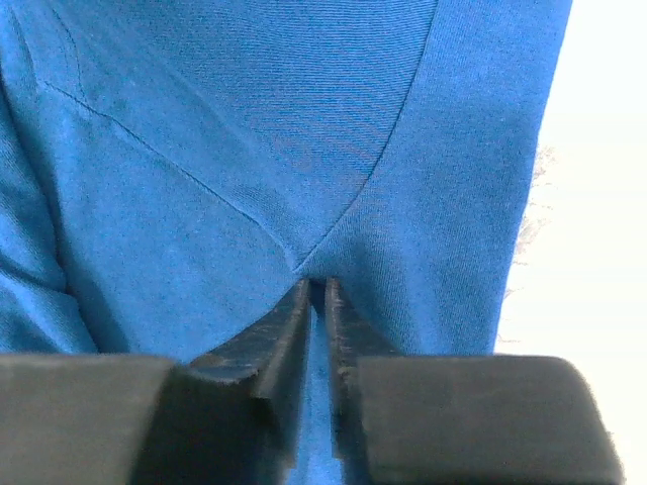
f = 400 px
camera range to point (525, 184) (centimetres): 13.9
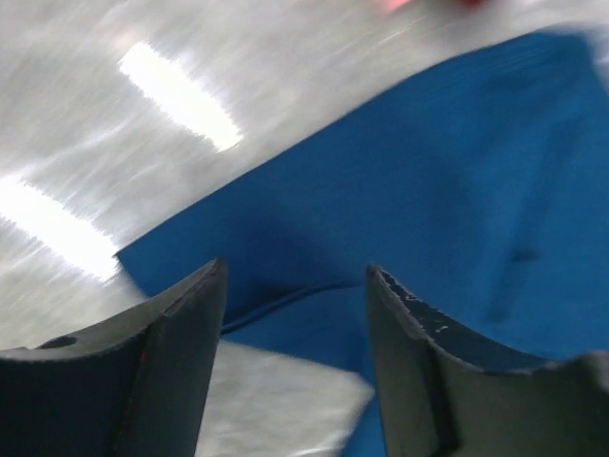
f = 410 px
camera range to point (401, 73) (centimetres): 24.1
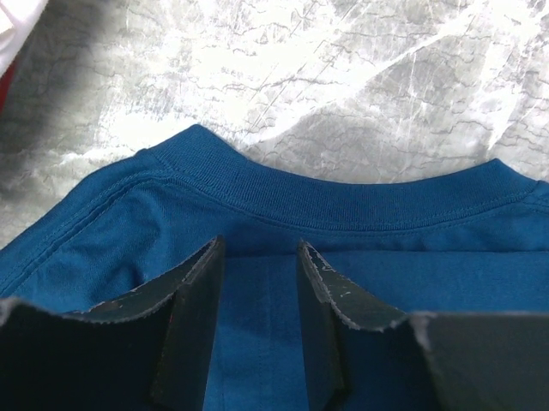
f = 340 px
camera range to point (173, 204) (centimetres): 15.0
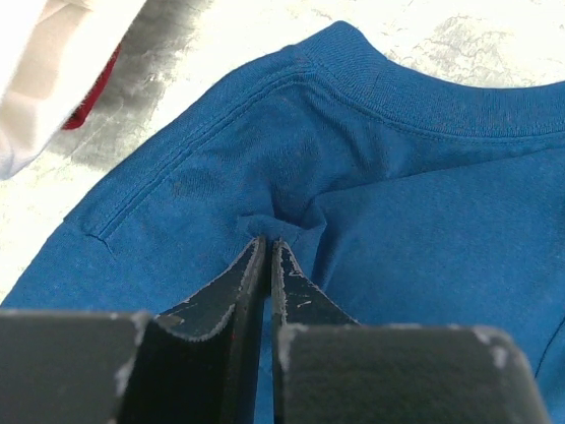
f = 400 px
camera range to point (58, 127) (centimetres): 11.7
